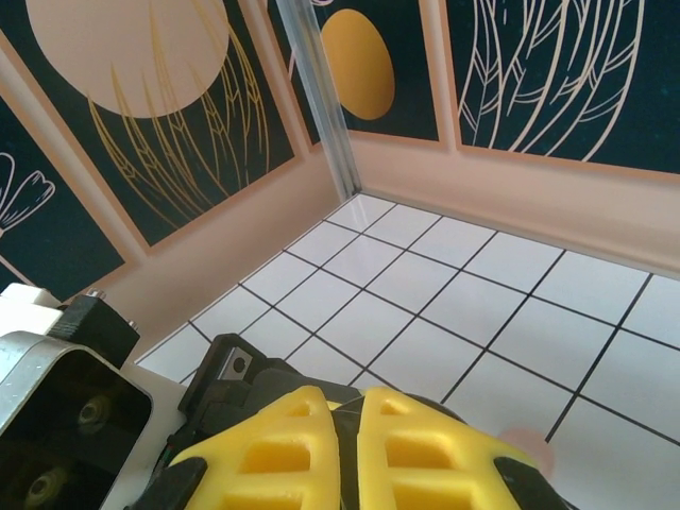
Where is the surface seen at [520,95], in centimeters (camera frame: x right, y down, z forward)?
(22.6, -20.6, 52.3)

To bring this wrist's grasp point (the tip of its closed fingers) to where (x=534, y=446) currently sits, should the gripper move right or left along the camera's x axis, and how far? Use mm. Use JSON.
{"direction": "right", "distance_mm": 171}

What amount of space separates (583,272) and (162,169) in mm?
612

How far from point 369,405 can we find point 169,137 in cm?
65.1

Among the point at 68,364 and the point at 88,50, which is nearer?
the point at 68,364

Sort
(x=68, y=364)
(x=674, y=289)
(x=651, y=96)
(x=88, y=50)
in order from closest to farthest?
(x=68, y=364), (x=651, y=96), (x=674, y=289), (x=88, y=50)

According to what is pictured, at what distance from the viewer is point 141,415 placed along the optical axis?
0.12 metres

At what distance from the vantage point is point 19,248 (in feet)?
1.80

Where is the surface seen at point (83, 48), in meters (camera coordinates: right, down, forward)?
(-0.329, -0.271, 0.534)

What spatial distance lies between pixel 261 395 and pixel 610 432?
0.37 meters

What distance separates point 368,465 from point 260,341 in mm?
548

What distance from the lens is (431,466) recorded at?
0.07 meters

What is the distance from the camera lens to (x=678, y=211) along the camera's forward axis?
1.533 feet

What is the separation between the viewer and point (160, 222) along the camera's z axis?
0.66 metres

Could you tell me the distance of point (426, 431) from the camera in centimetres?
7.1

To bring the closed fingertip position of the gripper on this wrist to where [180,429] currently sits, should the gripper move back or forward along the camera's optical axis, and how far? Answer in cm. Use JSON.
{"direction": "forward", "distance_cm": 5.5}

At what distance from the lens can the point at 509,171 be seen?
0.60 m

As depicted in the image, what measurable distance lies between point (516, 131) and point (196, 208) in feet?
1.65

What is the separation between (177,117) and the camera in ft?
2.08

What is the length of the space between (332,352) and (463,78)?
1.336 feet

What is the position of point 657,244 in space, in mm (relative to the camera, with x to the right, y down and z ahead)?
(385, -18, 504)

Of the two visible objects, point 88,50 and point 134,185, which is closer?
point 88,50

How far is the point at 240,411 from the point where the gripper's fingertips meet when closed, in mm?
59

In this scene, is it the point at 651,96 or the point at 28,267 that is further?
the point at 28,267

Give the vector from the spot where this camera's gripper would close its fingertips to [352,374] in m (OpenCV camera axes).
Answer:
(0.013, 0.103, 0.409)

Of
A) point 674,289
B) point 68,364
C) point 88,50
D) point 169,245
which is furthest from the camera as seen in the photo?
point 169,245

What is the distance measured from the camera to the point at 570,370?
42.9 centimetres
